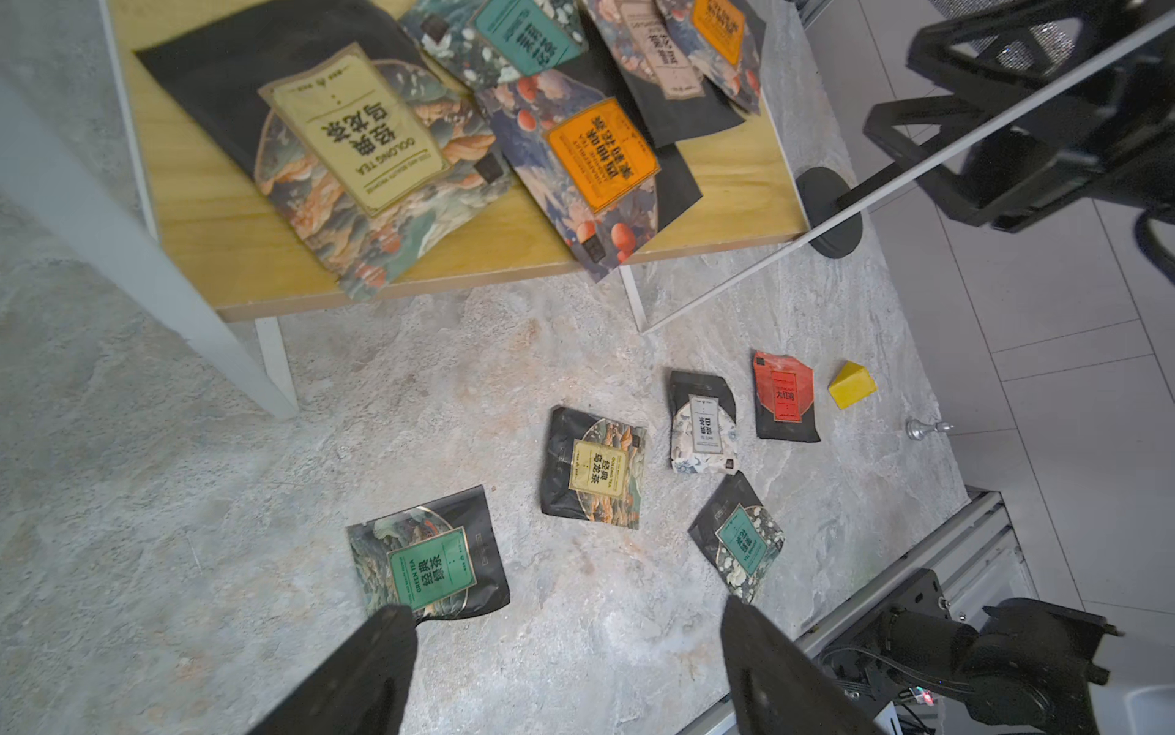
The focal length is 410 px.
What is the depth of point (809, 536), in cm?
40.6
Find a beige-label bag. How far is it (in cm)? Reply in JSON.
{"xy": [356, 127], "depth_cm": 13.4}
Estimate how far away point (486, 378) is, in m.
0.305
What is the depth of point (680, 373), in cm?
36.7
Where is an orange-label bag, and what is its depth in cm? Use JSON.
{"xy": [601, 156], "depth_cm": 17.0}
